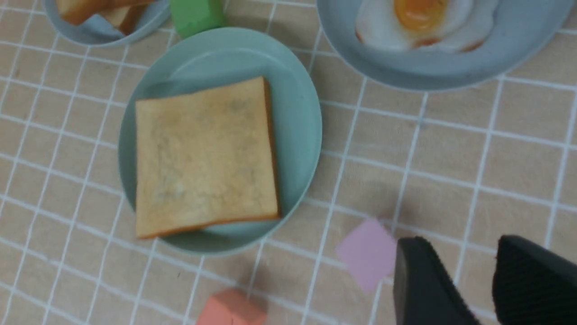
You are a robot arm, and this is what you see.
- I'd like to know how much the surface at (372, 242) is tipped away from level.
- 1°
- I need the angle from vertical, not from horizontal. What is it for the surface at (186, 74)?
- 83°
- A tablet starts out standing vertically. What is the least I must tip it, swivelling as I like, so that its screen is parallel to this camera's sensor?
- 68°
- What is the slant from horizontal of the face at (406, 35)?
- 11°
